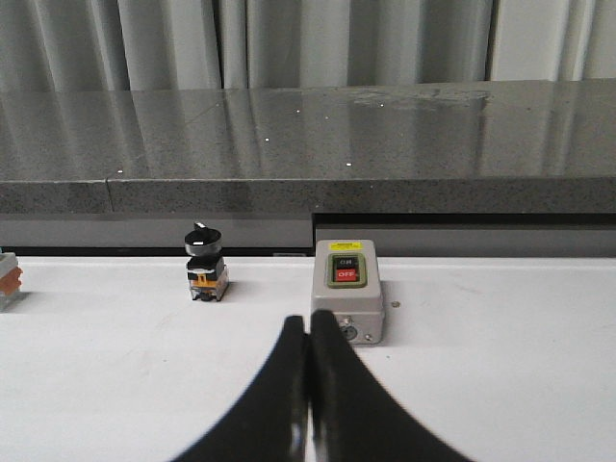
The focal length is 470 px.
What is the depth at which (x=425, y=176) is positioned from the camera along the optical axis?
49.2 centimetres

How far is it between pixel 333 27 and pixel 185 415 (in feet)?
3.00

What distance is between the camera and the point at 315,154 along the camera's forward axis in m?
0.58

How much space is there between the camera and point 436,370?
370 millimetres

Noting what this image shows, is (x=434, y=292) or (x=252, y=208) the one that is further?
(x=252, y=208)

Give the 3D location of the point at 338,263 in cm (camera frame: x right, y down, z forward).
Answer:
(3.0, 3.9, 42.1)

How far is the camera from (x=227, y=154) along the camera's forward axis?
1.955 ft

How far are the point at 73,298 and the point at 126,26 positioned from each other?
2.542 feet

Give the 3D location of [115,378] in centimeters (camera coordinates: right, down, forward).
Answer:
(-14.8, 12.5, 37.4)

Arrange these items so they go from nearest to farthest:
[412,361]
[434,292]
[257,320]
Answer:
[412,361], [257,320], [434,292]

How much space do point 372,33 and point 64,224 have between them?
79.8 cm

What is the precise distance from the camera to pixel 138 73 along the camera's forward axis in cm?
109.5

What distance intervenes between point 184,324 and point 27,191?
0.823 ft

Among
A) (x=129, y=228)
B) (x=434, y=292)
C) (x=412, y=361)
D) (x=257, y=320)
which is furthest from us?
(x=129, y=228)

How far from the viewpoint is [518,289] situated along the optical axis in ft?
1.53

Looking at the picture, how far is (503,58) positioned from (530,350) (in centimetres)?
80.8

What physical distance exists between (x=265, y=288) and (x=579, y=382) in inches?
11.10

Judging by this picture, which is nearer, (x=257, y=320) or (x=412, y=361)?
(x=412, y=361)

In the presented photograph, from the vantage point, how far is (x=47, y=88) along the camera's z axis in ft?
3.86

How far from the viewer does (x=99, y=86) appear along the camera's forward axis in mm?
1148

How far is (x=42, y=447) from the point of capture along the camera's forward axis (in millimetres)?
317

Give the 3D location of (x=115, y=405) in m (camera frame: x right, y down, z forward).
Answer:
(-0.139, 0.136, 0.349)

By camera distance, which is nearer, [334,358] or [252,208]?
[334,358]
